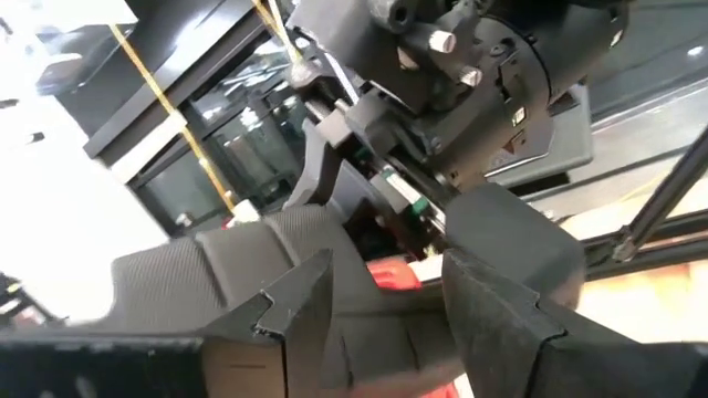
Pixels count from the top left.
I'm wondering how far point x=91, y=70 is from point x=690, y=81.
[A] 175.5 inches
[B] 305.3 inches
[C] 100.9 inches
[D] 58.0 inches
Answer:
A
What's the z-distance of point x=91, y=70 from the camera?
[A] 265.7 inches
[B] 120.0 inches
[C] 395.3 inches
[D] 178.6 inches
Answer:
B
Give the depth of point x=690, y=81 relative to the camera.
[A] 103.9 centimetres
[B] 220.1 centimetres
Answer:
B
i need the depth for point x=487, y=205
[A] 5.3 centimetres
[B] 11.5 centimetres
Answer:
B
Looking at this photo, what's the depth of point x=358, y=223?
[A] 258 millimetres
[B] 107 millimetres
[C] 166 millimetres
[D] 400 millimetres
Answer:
C
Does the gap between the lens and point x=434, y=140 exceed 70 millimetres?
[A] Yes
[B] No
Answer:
A
